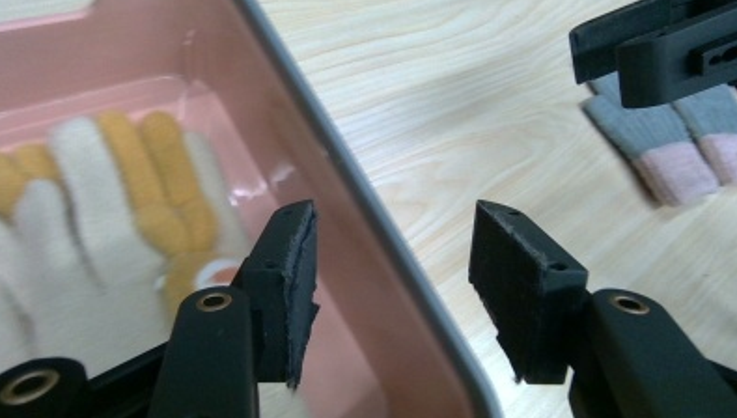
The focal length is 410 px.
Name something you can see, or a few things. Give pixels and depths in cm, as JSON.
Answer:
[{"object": "white-yellow gloves", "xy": [105, 226], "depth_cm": 17.4}, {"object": "pink bin", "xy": [375, 226], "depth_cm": 16.3}]

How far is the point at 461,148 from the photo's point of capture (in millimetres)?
305

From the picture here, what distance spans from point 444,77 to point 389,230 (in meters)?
0.21

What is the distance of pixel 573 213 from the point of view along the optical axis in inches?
12.52

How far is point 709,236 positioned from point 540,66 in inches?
8.36

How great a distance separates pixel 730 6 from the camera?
0.13m

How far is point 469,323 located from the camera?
10.02 inches

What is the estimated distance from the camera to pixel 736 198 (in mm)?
395

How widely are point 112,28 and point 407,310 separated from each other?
0.20 meters

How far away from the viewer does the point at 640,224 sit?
1.111 ft

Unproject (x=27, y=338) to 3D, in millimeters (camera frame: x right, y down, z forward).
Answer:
(-141, 54, 164)

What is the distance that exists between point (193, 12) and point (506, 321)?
208 mm

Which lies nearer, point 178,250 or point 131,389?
point 131,389

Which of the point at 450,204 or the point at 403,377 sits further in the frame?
the point at 450,204

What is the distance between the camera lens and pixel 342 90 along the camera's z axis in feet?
0.95

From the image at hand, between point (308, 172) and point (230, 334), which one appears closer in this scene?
point (230, 334)

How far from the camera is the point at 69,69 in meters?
0.20

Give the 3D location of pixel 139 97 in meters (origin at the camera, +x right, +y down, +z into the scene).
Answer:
(-0.133, -0.065, 0.231)
